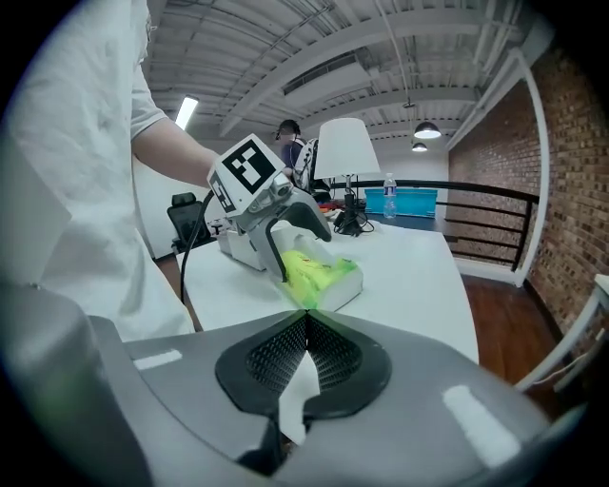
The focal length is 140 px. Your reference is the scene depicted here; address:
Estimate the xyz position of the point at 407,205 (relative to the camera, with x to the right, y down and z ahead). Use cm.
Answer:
(55.5, -18.7, 68.3)

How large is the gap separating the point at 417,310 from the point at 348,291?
104 mm

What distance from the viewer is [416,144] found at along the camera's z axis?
11.354 feet

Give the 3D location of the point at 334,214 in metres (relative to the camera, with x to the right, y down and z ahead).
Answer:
(0.165, -0.150, 0.827)

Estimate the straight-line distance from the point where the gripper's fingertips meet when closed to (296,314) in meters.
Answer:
0.009

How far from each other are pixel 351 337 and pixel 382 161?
567.8 cm

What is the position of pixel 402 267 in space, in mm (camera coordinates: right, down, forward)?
(199, 58, 264)

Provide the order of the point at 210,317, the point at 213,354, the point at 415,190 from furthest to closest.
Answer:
1. the point at 415,190
2. the point at 210,317
3. the point at 213,354

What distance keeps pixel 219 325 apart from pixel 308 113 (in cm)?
491.3

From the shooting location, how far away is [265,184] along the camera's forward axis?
15.7 centimetres

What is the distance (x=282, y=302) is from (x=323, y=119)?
4.707 metres

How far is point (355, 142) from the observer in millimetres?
344

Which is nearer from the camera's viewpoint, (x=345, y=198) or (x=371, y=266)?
(x=371, y=266)

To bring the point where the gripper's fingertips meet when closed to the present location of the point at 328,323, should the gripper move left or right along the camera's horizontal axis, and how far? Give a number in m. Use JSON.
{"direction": "right", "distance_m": 0.020}

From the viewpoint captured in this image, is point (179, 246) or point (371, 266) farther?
point (179, 246)

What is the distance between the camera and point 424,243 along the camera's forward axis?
0.349 meters

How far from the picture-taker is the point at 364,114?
3.134 metres

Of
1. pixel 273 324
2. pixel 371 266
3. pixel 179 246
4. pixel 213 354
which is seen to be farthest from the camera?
pixel 179 246

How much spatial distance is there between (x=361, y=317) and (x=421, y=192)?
30.57 inches

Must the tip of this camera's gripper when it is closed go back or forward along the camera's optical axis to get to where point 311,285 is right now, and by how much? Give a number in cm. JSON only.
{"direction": "forward", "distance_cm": 7.1}

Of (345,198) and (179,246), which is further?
(179,246)

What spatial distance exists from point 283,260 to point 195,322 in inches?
7.00

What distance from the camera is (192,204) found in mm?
1761

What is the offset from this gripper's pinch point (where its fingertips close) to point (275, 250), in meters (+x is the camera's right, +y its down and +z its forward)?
(-0.037, -0.038, 0.096)

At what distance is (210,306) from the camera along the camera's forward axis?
0.212m

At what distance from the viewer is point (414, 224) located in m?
0.532

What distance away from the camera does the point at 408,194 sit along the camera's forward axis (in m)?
0.664
